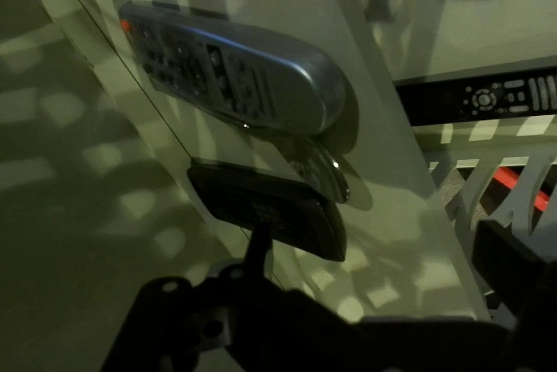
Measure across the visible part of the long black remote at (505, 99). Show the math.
True size ≈ 5.1 cm
Edge pixels: (501, 73), (508, 117)
Size in pixels = √((508 - 501)² + (117 - 73)²) = 45 px
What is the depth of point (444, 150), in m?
0.55
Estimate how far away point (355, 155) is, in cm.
19.4
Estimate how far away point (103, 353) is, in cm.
29.7
